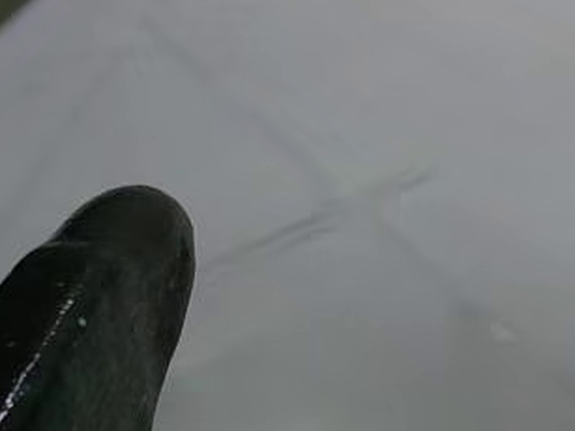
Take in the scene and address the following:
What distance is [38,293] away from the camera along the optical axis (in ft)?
0.237

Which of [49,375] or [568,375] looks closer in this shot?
[49,375]

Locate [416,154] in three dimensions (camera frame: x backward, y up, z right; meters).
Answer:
(-0.220, 0.018, 0.038)

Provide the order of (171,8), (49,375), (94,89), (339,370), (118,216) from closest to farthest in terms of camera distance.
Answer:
(49,375) < (118,216) < (339,370) < (94,89) < (171,8)

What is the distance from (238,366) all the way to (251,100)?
107mm

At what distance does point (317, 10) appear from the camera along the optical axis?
0.314m

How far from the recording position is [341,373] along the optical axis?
14.0 centimetres

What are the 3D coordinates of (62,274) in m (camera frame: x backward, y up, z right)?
(-0.075, -0.005, -0.021)

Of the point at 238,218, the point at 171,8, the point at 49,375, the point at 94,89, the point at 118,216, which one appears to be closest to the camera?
the point at 49,375

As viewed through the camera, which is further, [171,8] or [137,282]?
[171,8]

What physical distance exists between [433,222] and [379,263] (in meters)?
0.027

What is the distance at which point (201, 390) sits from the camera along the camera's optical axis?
5.13 inches

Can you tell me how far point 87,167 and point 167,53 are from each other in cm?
7.5

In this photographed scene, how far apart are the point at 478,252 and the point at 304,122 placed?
0.067 m

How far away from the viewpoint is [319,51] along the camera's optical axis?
0.273m

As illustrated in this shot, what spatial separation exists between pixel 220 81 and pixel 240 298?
3.89 inches

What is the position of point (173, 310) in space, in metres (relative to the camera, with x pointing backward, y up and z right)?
(-0.095, -0.011, -0.013)

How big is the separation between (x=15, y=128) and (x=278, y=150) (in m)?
0.064

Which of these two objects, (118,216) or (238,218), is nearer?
(118,216)

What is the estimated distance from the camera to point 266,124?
0.704 ft

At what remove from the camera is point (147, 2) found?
274mm

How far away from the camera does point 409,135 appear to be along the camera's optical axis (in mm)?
231

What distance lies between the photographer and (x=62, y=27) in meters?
0.239
